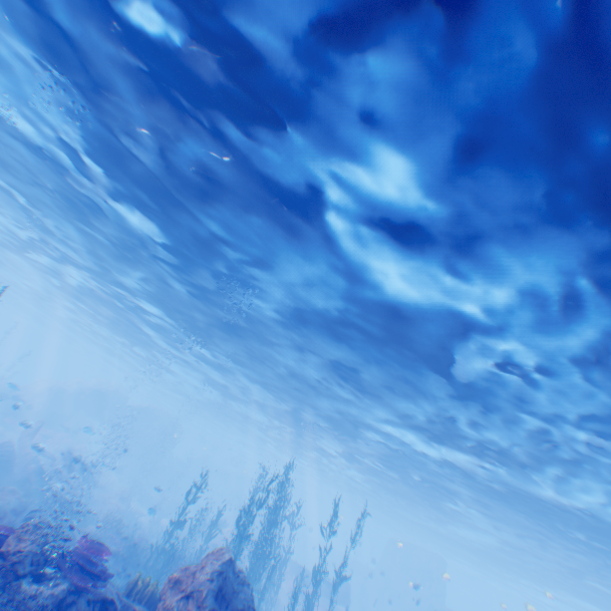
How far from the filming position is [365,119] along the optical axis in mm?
6582

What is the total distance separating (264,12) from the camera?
5931 millimetres

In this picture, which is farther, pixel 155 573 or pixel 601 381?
pixel 155 573

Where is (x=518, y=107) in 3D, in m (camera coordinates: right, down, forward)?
(3.60, -3.34, 5.36)

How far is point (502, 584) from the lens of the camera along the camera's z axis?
160 ft

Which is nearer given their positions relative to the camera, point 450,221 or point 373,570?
point 450,221

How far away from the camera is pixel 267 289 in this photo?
44.1ft

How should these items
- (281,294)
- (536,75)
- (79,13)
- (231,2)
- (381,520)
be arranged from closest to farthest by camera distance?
1. (536,75)
2. (231,2)
3. (79,13)
4. (281,294)
5. (381,520)

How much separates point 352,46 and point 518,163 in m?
3.76

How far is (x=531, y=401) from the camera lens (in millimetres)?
11301

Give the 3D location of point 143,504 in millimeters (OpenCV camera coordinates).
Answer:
(-16743, 20548, 32946)

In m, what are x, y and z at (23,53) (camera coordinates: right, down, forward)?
(-8.32, -7.44, 9.37)

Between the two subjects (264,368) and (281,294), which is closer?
(281,294)

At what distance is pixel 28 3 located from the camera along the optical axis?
8009mm

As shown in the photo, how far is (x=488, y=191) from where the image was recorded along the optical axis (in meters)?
6.60

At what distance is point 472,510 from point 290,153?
2967 cm

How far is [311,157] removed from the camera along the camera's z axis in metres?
7.82

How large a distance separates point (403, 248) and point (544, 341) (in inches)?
189

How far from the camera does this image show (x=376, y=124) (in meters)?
6.56

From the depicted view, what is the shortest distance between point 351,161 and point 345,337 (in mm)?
7800

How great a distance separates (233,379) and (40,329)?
59.0 m

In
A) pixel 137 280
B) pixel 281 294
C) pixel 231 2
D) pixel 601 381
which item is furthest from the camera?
pixel 137 280

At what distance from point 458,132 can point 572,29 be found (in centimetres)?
187
